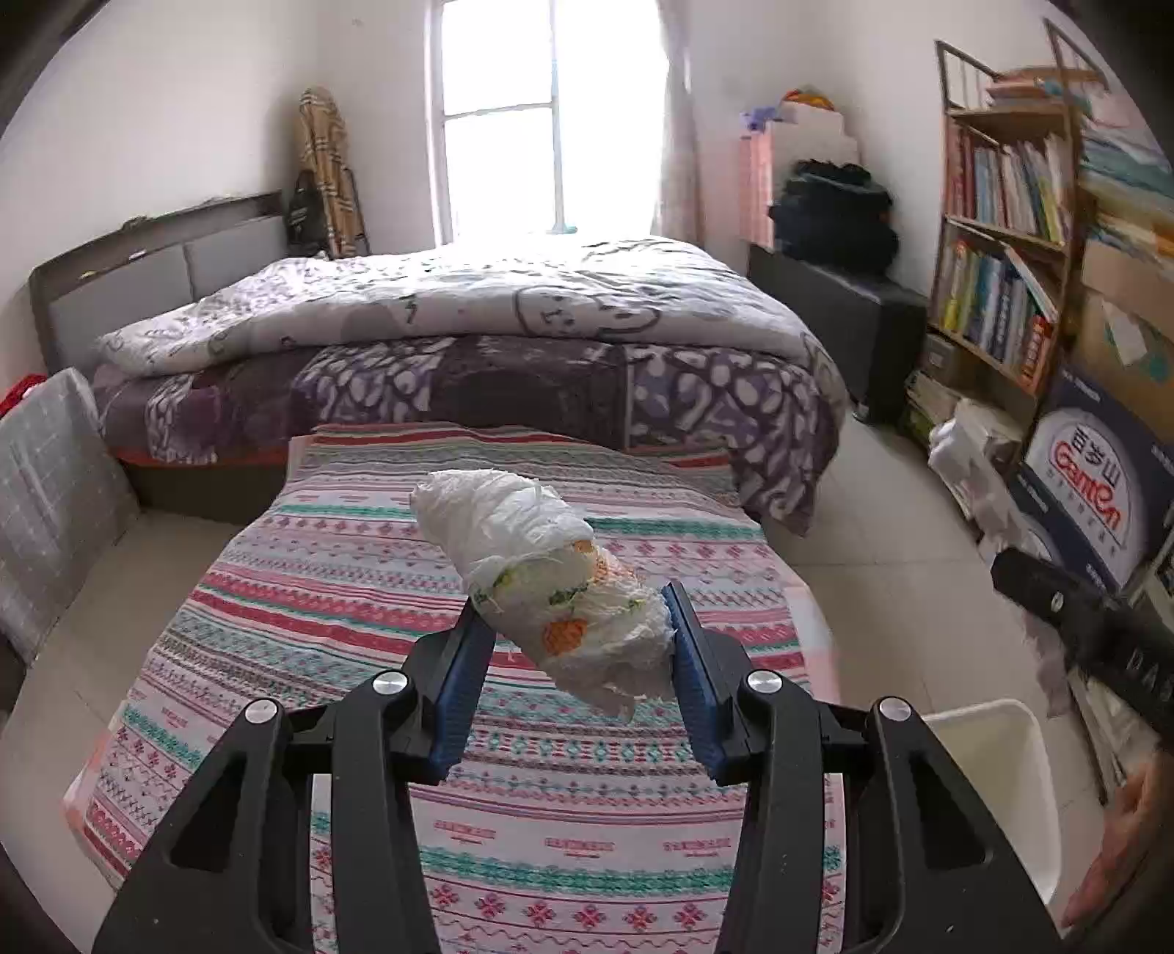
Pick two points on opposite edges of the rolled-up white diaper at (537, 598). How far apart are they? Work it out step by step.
Real size ≈ 3.1 cm
Opposite edges: (503, 634), (594, 540)
Size in the image = √((594 - 503)² + (634 - 540)²) = 131 px
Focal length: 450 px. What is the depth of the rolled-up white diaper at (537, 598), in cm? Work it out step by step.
Distance from the camera = focal length · real size / size in the image = 450 · 3.1 / 131 = 10.6 cm
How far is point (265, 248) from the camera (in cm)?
162.8
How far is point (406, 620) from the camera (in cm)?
35.1
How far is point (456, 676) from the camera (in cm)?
8.1
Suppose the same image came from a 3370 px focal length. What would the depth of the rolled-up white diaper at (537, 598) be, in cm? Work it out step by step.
Distance from the camera = focal length · real size / size in the image = 3370 · 3.1 / 131 = 79.7 cm
